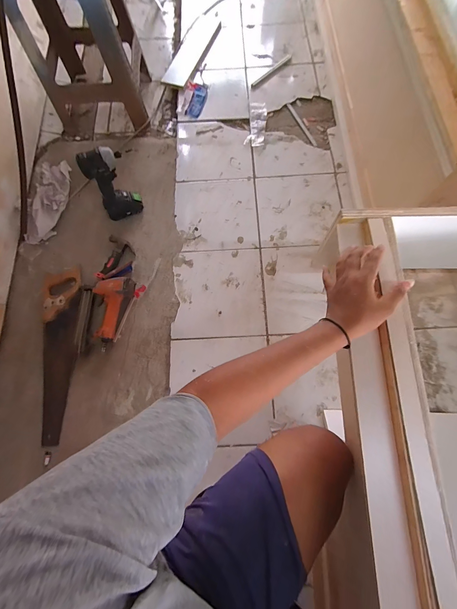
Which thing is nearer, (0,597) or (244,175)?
(0,597)

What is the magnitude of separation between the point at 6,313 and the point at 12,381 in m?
0.22

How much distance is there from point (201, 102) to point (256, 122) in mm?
262

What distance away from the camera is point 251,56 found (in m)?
1.17

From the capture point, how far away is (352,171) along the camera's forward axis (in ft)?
3.02

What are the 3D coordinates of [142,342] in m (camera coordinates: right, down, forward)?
(-0.268, 0.118, 0.792)

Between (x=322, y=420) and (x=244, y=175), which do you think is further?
(x=244, y=175)

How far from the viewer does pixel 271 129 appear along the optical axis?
3.423ft

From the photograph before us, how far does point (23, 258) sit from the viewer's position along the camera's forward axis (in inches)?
34.51

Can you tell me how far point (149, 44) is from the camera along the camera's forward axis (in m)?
1.27

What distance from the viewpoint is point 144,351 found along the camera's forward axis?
0.79 metres

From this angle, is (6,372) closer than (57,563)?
No

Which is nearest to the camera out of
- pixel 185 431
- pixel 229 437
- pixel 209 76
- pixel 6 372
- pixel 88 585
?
pixel 88 585

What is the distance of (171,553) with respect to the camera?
0.38m

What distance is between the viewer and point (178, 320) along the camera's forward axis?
31.79 inches

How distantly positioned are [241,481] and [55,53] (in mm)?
1654

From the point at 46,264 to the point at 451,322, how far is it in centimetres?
130.7

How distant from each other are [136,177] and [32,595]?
44.37 inches

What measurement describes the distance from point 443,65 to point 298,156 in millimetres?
488

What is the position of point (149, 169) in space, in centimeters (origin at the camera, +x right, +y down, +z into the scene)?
(-31.3, -53.3, 100.1)

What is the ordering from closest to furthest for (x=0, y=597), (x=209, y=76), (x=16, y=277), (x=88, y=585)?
(x=0, y=597) < (x=88, y=585) < (x=16, y=277) < (x=209, y=76)

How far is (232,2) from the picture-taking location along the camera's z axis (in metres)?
1.31

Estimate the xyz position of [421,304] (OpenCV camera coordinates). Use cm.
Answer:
(59.6, 0.1, 78.3)
